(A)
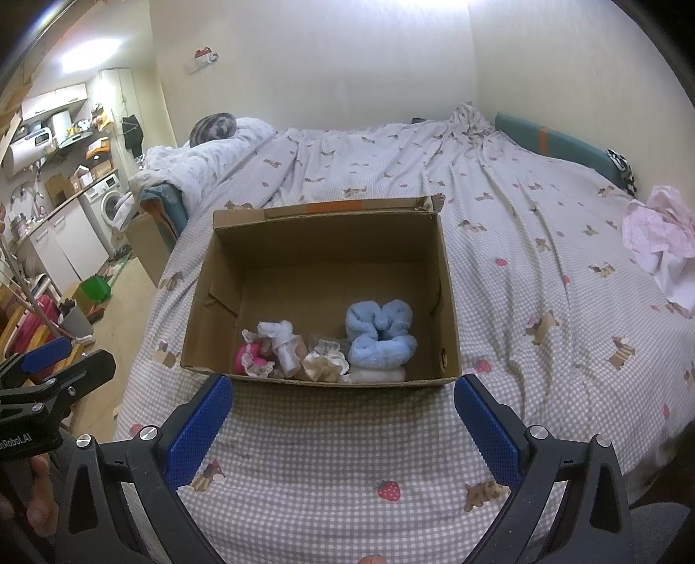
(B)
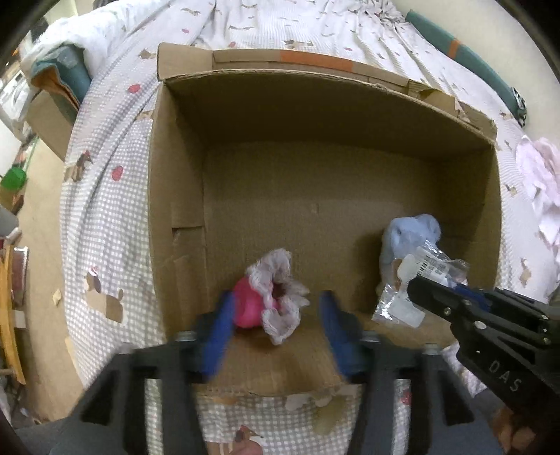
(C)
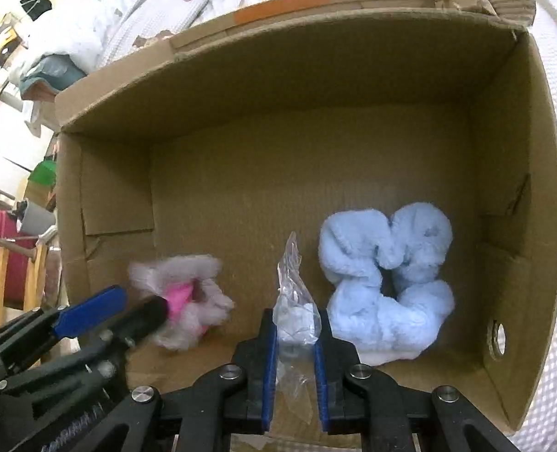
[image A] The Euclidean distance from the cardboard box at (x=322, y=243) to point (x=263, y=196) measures 49.6cm.
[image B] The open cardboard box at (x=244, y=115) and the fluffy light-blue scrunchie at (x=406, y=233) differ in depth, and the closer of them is the open cardboard box.
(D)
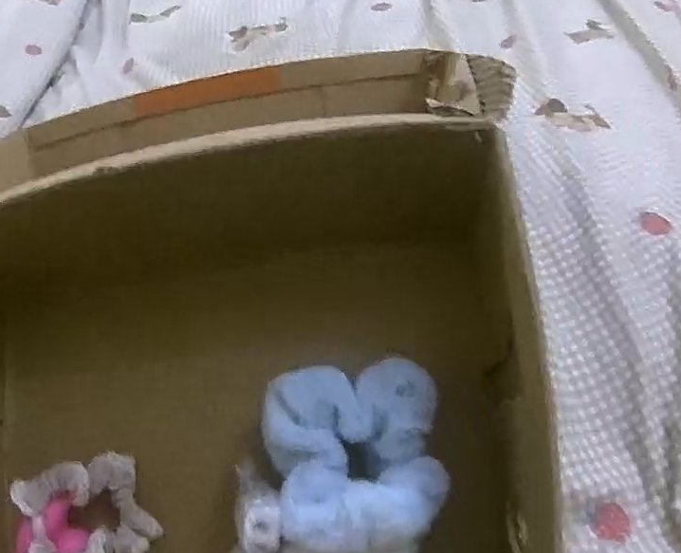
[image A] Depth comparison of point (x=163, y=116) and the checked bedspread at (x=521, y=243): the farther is point (x=163, y=116).
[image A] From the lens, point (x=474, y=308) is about 35.7cm away.
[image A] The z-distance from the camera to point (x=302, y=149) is 100.1cm.
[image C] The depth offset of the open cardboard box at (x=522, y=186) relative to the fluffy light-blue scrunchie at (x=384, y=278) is -6.6cm.
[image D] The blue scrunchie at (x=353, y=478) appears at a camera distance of 25.4cm.
